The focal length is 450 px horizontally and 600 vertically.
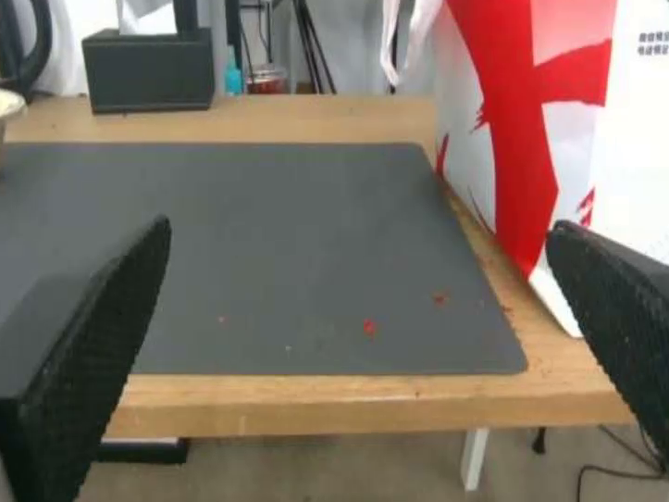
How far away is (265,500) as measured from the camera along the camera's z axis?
1160mm

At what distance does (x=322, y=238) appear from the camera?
43.5 centimetres

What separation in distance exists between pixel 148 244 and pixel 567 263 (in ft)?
0.34

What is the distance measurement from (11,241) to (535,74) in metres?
0.47

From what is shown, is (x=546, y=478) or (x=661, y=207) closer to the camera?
(x=661, y=207)

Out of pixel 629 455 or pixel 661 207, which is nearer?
pixel 661 207

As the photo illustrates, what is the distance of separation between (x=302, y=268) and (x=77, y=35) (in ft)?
2.32

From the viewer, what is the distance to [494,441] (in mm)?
1365

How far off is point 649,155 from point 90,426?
0.33 metres

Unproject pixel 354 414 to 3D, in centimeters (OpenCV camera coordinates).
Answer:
(1.3, 7.6, 28.1)

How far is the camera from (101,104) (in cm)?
75.3

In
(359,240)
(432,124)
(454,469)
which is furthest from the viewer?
(454,469)

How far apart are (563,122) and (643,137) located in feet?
0.15

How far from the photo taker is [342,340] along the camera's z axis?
1.050 feet

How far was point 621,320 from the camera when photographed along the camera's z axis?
0.305ft

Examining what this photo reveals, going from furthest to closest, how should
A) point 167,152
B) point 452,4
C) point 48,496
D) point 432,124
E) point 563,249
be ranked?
point 432,124, point 167,152, point 452,4, point 563,249, point 48,496

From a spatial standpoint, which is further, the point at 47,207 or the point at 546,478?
the point at 546,478

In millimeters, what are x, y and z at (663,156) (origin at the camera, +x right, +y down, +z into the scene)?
(212, -46, 289)

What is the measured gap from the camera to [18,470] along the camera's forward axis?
0.224 feet

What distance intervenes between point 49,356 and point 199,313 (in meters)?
0.28

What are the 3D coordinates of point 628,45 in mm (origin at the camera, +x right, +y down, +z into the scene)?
(178, -93, 270)

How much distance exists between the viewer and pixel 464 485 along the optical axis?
49.14 inches

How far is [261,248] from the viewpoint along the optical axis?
41.7 centimetres
